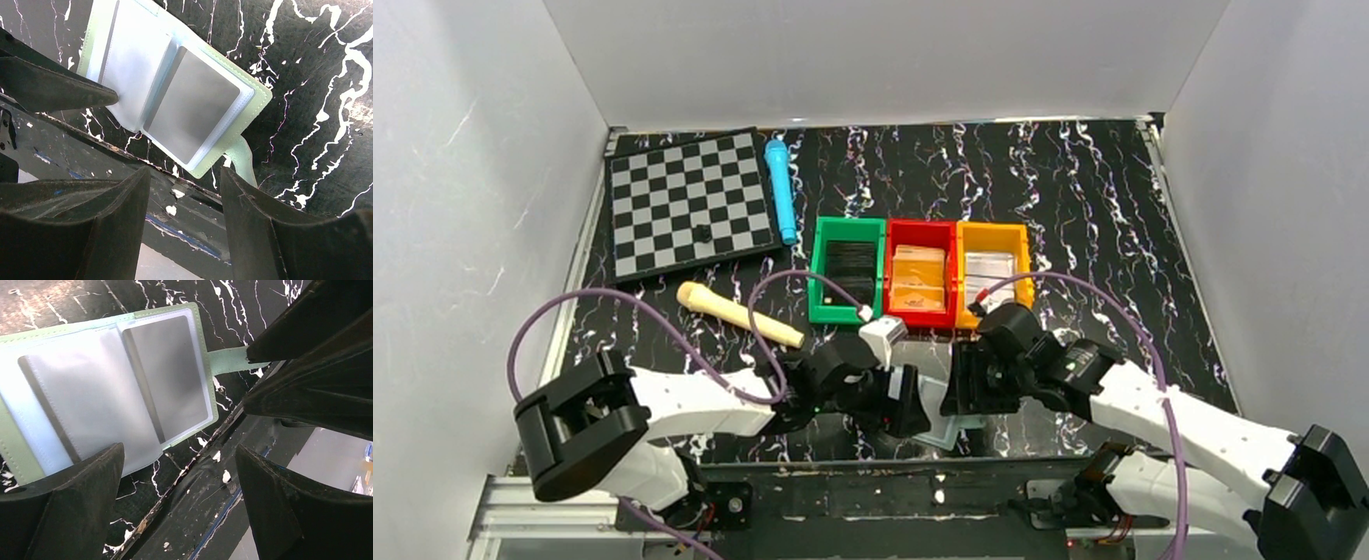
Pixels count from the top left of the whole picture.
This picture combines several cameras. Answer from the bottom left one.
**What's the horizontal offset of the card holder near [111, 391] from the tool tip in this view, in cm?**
Close to 4.4 cm left.

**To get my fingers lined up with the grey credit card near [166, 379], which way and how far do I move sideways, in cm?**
Should be 1.0 cm left.

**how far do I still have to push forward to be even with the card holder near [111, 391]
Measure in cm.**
The card holder near [111, 391]: 2.6 cm.

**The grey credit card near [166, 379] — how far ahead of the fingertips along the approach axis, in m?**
Roughly 0.052 m.

